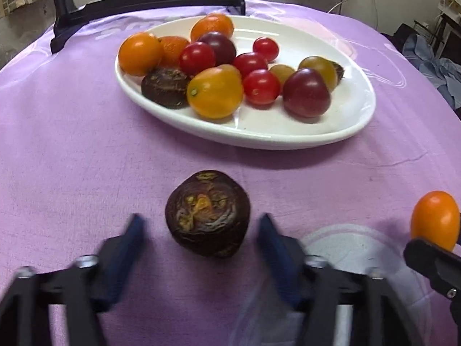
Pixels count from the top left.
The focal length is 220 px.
### In a NumPy image array indexed as img[row, col] with row 0 at the top, is the row index of the dark brown wrinkled fruit at (208, 208) larger than that of the orange fruit at (140, 54)? Return JSON.
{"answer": "yes"}

### If the robot must leave behind whichever item appears nearer the bottom of the photo, which of the dark brown wrinkled fruit at (208, 208) or the red tomato at (198, 56) does it take? Return JSON.
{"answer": "the red tomato"}

### Pulled directly away from the camera, would the dark brown wrinkled fruit at (208, 208) lead the way ahead of the orange fruit at (140, 54)? Return JSON.
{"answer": "no"}

### Would rotating the camera to the left push the orange fruit at (140, 54) further from the centre of view? Return JSON.
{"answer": "no"}

